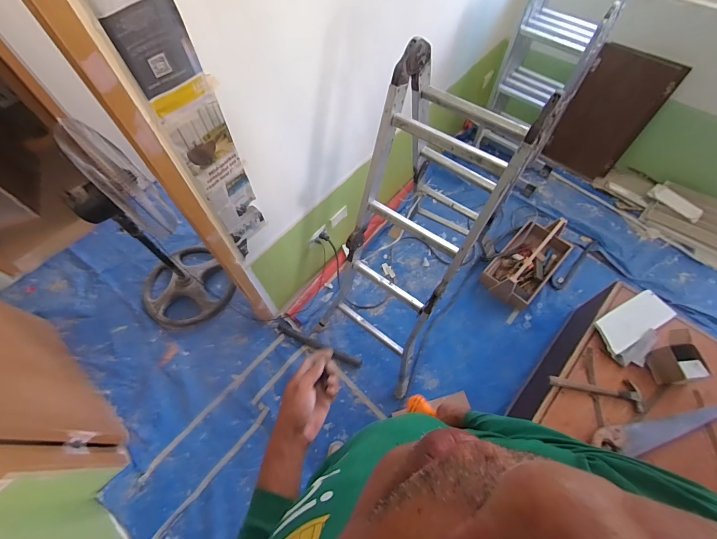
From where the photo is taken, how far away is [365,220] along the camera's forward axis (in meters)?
1.125

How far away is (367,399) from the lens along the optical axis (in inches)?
58.48

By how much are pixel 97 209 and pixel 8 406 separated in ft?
2.236

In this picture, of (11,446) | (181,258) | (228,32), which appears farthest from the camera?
(181,258)

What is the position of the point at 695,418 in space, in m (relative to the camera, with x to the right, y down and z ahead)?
(1.152, 0.509, 1.131)

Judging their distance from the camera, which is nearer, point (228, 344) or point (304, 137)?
point (304, 137)

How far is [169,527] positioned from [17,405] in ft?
2.298

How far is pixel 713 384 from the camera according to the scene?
1.096m

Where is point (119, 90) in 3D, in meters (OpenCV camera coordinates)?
(-0.456, -0.341, 0.630)

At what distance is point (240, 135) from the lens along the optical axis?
1013 millimetres

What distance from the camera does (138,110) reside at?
26.63 inches

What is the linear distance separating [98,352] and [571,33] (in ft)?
8.465

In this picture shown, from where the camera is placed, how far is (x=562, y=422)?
111.6 centimetres

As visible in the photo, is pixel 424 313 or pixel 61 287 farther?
pixel 61 287

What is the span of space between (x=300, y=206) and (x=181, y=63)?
654 mm

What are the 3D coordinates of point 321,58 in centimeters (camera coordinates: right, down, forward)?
(-11.2, -63.3, 99.3)

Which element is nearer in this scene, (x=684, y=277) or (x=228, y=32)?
(x=228, y=32)

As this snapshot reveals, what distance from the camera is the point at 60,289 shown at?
5.734 feet

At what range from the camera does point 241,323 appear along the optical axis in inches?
65.64

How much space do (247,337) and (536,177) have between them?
196.3cm

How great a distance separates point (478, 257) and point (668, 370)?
880 millimetres

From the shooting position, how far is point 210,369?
5.403 ft

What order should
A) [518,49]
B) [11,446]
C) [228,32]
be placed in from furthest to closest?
1. [518,49]
2. [11,446]
3. [228,32]
